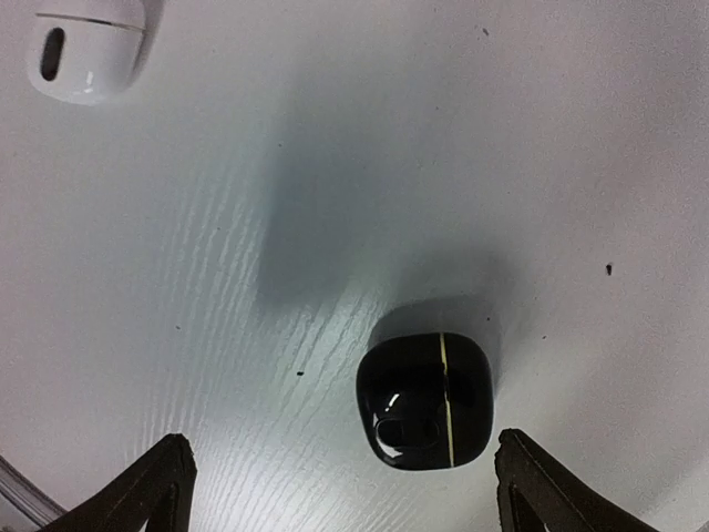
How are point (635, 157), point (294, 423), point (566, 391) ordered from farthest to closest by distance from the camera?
point (294, 423) → point (566, 391) → point (635, 157)

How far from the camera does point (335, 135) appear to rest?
11.0cm

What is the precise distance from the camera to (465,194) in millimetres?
109

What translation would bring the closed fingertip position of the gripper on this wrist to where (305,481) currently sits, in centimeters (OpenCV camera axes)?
(-1.9, 5.0, 6.8)

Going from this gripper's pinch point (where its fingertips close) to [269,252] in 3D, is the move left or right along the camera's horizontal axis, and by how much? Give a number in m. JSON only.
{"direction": "left", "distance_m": 0.025}

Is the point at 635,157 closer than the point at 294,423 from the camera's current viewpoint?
Yes

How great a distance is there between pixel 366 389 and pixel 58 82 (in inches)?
5.79

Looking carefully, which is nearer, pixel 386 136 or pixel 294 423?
pixel 386 136

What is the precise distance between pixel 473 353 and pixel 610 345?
60 millimetres

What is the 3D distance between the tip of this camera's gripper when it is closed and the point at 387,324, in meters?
0.05

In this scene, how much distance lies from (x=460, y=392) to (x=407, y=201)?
6.0 cm

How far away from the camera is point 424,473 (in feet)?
0.49

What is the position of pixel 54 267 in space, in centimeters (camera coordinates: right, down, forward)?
(-14.0, 0.0, 14.6)

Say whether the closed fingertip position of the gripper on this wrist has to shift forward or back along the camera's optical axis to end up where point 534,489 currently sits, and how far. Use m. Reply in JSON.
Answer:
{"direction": "back", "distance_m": 0.023}

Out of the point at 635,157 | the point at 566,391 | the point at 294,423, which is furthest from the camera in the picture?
the point at 294,423

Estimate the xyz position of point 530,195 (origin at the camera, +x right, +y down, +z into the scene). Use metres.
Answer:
(0.056, -0.022, 0.106)

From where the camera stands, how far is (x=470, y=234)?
11.3 cm

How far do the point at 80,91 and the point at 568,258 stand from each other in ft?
0.56

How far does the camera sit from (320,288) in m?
0.13

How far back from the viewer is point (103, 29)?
0.09m

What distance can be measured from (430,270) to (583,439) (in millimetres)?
107

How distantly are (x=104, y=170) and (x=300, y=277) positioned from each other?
0.293ft

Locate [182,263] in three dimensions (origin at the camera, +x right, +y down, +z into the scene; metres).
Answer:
(-0.061, -0.001, 0.132)

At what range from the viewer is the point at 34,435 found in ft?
0.69

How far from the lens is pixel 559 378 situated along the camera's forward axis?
0.407 ft

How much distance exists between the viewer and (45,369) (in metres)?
0.17

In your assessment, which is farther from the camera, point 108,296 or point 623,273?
point 108,296
